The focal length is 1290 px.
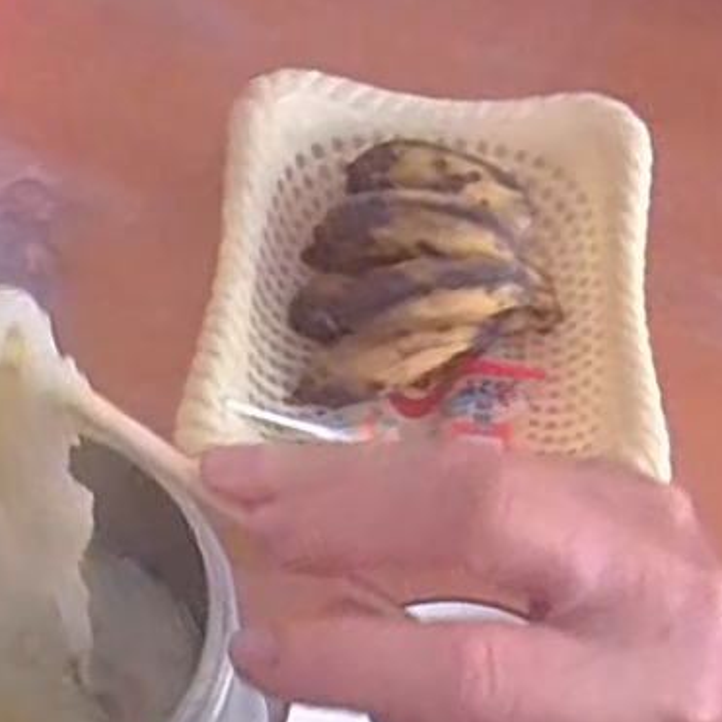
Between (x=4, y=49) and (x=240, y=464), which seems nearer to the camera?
(x=240, y=464)

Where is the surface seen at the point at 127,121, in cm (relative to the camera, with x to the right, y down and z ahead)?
(-14.2, -14.5, 79.9)

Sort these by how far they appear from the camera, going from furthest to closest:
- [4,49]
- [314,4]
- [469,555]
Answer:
[314,4] → [4,49] → [469,555]

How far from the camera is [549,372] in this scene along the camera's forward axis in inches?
27.50

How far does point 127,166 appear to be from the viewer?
2.527 ft

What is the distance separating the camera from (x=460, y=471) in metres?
0.227

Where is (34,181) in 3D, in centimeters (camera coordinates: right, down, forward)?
(-18.6, -10.1, 74.3)

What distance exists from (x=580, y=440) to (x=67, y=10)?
0.474 meters

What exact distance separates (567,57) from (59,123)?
1.151 feet

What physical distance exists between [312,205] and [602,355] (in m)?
0.185

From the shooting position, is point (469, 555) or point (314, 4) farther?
point (314, 4)

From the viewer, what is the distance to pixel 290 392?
2.205 feet

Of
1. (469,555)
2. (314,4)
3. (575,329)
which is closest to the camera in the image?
(469,555)

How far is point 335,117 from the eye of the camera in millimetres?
737

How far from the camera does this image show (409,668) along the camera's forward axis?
0.218m

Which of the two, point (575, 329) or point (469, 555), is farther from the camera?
point (575, 329)

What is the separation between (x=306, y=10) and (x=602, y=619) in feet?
2.468

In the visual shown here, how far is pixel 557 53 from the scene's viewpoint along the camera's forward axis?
909 mm

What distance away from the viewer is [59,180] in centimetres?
75.2

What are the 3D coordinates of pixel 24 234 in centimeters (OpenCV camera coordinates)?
(-18.5, -6.9, 71.3)

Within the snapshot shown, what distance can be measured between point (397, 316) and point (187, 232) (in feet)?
0.506

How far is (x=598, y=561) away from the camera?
0.742ft
